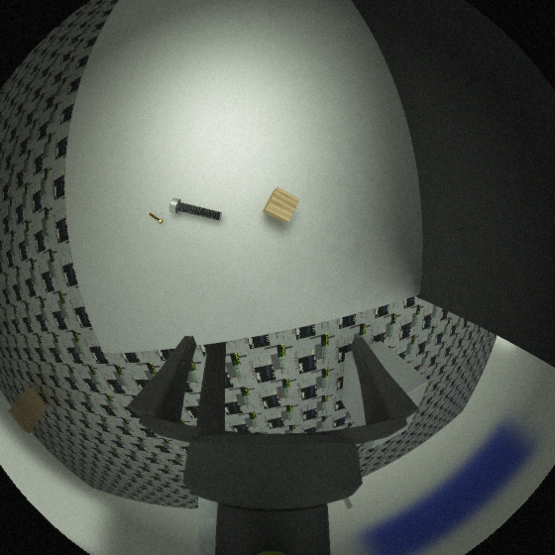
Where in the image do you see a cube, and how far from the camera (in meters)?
(280,205), 0.310 meters

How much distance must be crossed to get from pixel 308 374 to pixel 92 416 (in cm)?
214.1

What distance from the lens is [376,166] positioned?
0.365 m

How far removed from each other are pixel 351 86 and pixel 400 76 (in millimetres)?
176

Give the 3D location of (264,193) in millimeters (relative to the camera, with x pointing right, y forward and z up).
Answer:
(-23, 339, 145)

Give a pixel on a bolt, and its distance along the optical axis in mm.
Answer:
(192,209), 306 mm

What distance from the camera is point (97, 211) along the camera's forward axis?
27.8cm

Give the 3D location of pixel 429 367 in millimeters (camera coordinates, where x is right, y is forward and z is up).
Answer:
(1703, 1743, -1004)

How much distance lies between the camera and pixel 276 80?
283mm

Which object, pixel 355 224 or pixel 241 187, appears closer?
pixel 241 187

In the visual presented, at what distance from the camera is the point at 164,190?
302mm

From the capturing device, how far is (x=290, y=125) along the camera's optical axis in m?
0.315

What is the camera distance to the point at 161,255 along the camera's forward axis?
32.7cm

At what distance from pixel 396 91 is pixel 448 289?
0.525m

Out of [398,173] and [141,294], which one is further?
[398,173]

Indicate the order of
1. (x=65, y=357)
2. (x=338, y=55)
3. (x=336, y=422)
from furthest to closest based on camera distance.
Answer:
(x=336, y=422), (x=65, y=357), (x=338, y=55)

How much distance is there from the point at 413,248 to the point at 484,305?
0.729ft

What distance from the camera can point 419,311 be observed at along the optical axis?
146.7cm

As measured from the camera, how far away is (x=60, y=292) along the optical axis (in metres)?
0.871
